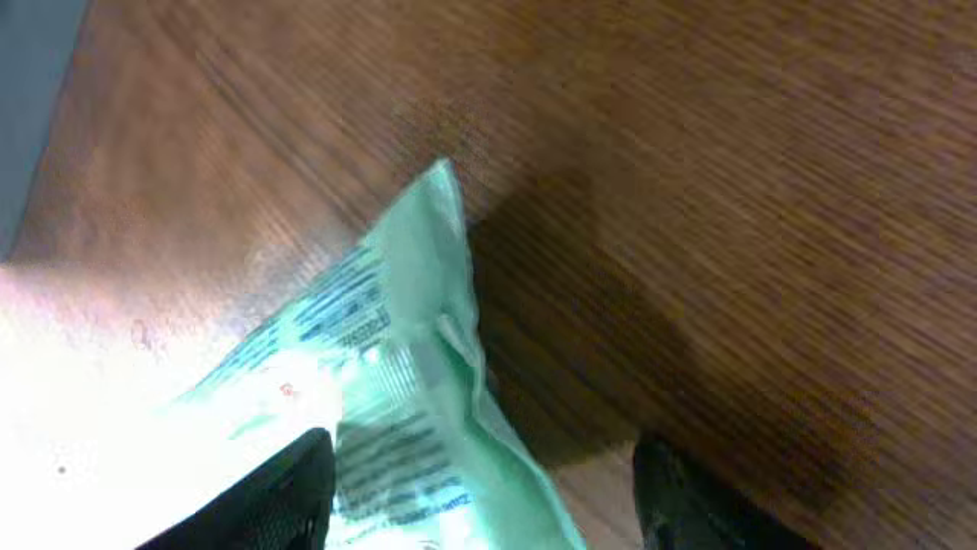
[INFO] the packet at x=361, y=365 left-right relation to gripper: left
